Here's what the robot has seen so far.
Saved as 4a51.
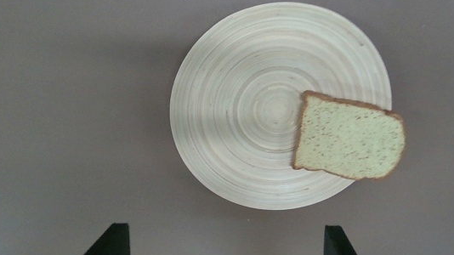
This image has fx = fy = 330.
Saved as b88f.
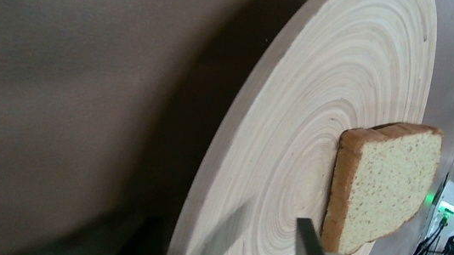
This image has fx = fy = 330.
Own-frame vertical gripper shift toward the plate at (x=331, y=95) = up
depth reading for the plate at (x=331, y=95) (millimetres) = 211
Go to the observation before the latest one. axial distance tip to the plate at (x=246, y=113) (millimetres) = 309
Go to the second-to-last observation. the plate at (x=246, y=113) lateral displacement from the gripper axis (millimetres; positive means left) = -7
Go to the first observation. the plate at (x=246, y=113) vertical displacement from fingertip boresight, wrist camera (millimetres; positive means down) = -27
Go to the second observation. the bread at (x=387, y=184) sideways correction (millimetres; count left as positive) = -128
